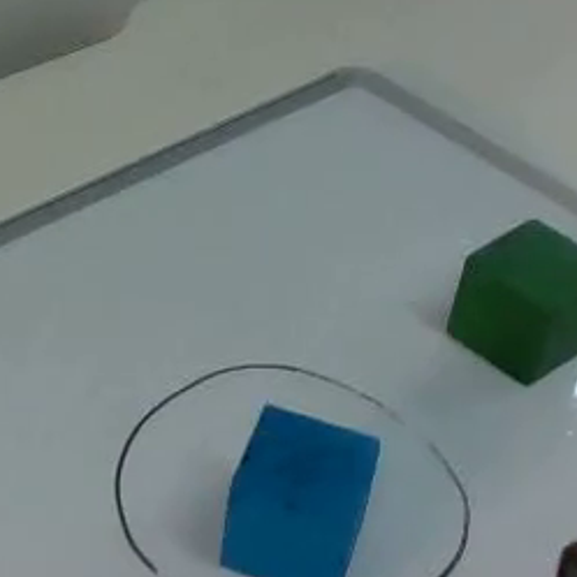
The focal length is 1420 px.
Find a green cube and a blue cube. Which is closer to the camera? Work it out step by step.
Green cube: pixel (529, 300), depth ≈ 63.2 cm
Blue cube: pixel (297, 501), depth ≈ 53.7 cm
Compare the depths: 53.7 < 63.2
Closer to the camera: blue cube
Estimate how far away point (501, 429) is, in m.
0.634
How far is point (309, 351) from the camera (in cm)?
67.0
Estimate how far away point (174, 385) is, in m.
0.649
